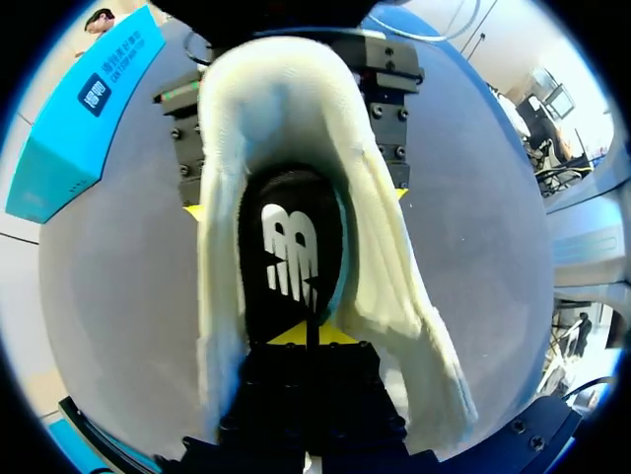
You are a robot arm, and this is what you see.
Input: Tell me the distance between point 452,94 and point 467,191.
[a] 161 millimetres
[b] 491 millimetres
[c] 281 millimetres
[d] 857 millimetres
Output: [a]
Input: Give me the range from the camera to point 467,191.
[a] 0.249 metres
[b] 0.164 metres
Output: [b]
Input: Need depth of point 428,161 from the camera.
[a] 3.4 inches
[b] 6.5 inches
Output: [b]
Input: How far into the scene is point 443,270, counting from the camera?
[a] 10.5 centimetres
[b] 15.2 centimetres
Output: [b]
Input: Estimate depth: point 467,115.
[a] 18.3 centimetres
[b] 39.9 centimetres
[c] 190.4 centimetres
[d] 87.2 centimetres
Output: [a]
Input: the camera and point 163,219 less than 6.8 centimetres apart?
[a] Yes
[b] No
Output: [b]
